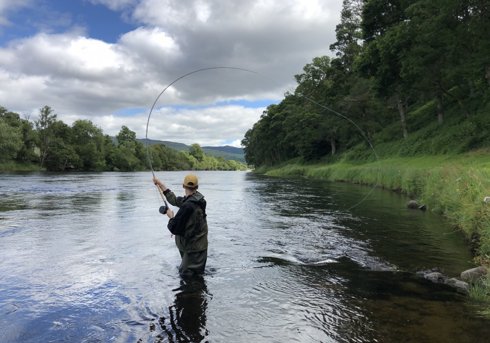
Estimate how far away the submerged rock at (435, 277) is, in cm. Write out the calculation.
Endpoints: (423, 276), (443, 276)
Physical span ≈ 39.6 cm
Span in the image = 443 - 423 = 20 px
Focal length ≈ 320 px
Depth = focal length · physical span / span in the image = 320 · 39.6 / 20 = 633.6 cm
